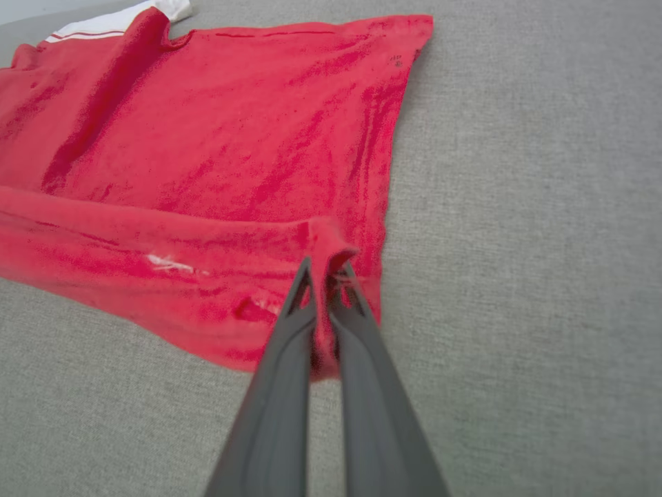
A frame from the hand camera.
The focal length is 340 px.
(1) Could you estimate how far the spot at pixel column 336, row 469 is from the camera?
Solution: 14.3 centimeters
(2) How far off is the spot at pixel column 240, row 114 from whoever took this picture?
Solution: 22.9 centimeters
(3) What's the z-distance of the spot at pixel column 254, row 353 from the camera?
Solution: 15.8 centimeters
(4) Tell me how far into the scene the spot at pixel column 265, row 274 sits, measured from the camera.
Solution: 16.5 centimeters
(5) How far are the spot at pixel column 626, row 172 and the spot at pixel column 265, row 274 from each other?
Solution: 19.3 centimeters
(6) Need depth of the spot at pixel column 75, row 83 from the camera.
Solution: 27.9 centimeters
(7) What's the distance from my viewpoint to the spot at pixel column 626, row 172?
Solution: 17.5 centimeters
